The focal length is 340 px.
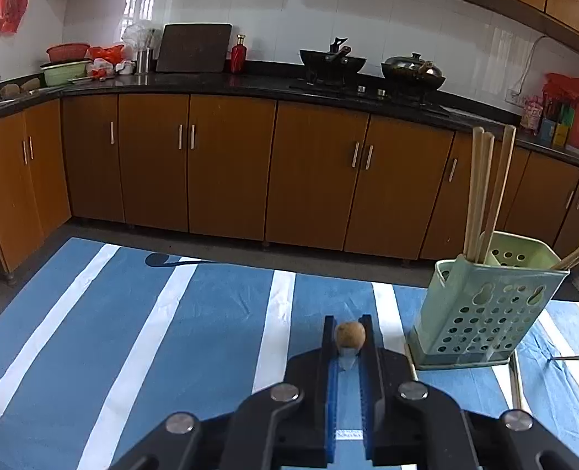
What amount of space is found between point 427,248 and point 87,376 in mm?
1589

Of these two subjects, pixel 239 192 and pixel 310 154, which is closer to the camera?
pixel 310 154

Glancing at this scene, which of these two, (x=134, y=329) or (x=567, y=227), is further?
(x=567, y=227)

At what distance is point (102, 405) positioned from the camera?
24.9 cm

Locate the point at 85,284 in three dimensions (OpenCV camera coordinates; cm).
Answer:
(-27.3, 6.1, 38.6)

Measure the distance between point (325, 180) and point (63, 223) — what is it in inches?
59.73

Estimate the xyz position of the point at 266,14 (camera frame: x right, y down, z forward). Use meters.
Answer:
(-0.185, -1.239, 1.626)

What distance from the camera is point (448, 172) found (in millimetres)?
1382

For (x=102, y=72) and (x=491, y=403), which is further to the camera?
(x=102, y=72)

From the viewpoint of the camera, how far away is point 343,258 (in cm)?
167.7

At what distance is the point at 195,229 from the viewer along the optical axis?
164.9 centimetres

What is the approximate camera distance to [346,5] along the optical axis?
5.102 ft

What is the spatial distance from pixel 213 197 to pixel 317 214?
19.38 inches

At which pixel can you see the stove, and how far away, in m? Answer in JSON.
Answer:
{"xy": [333, 86], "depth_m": 1.468}

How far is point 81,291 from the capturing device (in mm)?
373

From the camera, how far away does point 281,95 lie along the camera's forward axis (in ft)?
4.28

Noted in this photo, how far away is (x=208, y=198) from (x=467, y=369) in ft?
4.60

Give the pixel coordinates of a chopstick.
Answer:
(350, 336)

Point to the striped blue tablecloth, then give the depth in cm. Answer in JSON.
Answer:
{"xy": [140, 359], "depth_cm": 30.5}

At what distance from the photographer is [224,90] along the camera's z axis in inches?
51.85
